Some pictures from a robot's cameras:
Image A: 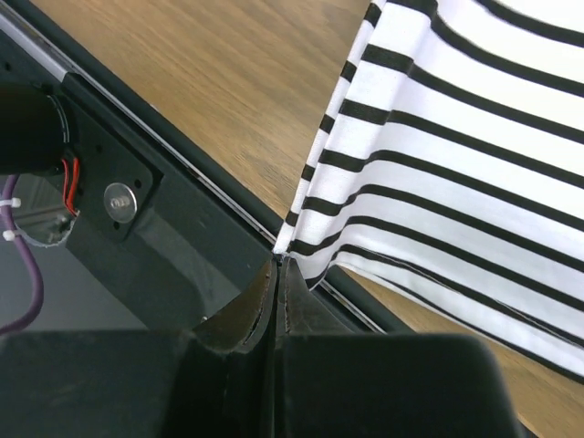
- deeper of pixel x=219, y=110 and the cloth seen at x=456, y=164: pixel x=219, y=110
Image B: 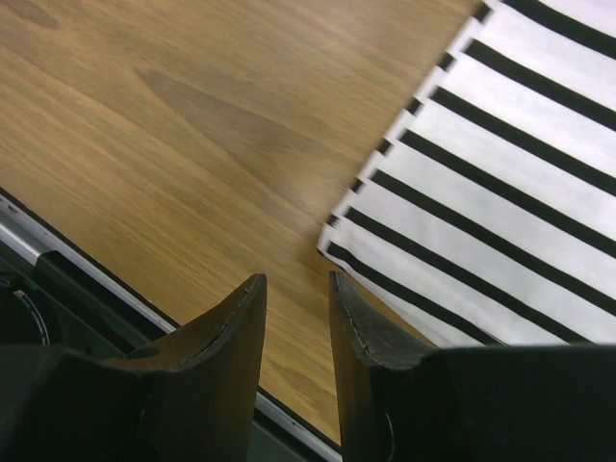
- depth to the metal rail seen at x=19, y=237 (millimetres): 227
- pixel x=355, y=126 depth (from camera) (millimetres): 158
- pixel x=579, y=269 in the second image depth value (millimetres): 146
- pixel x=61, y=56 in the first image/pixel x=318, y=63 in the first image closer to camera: pixel x=318, y=63 in the first image
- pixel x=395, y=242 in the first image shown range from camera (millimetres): 206
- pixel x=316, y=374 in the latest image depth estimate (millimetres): 191
